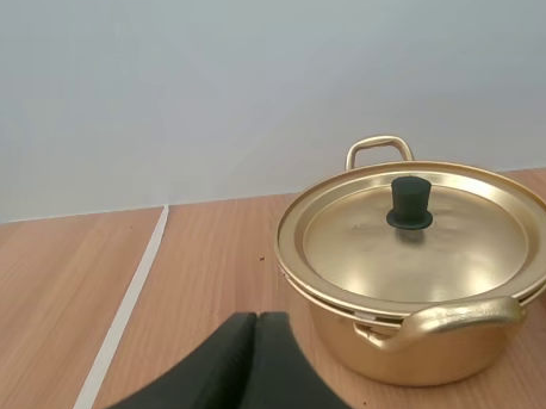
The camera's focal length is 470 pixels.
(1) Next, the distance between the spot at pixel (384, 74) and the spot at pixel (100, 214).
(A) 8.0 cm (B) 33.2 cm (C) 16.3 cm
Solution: B
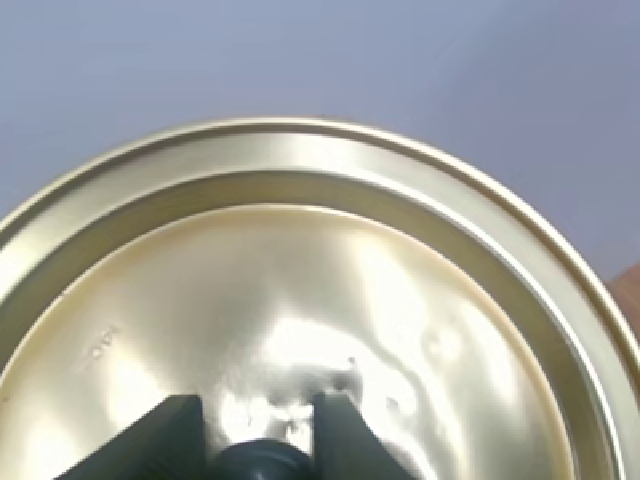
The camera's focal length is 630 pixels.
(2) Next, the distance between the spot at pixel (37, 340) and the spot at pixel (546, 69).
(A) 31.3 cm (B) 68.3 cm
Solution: A
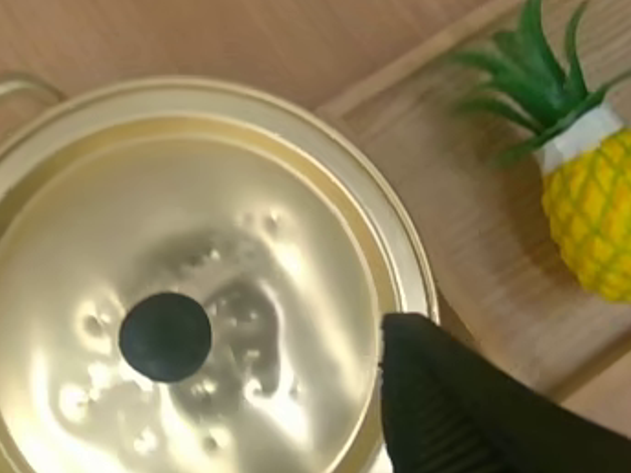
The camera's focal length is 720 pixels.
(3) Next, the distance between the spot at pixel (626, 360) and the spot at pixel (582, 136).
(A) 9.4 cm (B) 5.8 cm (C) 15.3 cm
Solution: A
